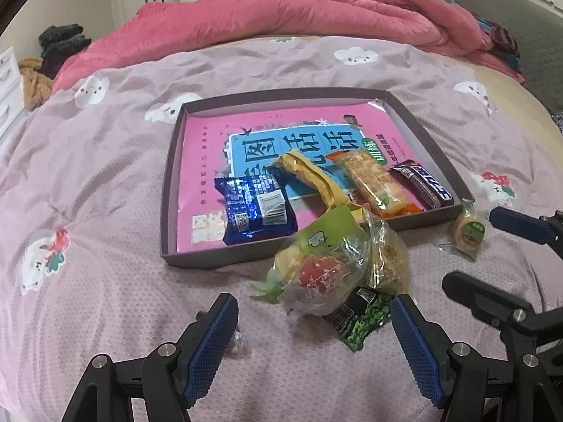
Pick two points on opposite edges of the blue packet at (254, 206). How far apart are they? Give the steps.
Real size ~ 5.2 cm
Edge pixels: (225, 211), (289, 201)
Size in the image = sqrt((289 - 225)**2 + (211 - 201)**2) = 65 px
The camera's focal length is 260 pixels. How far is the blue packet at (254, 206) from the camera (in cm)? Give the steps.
Distance = focal length * real size / size in the image = 260 * 5.2 / 65 = 20.8 cm
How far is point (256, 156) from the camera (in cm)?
27.3
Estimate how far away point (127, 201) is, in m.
0.225
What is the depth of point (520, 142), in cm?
38.3
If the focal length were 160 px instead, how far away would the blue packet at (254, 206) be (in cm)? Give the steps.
Distance = focal length * real size / size in the image = 160 * 5.2 / 65 = 12.8 cm
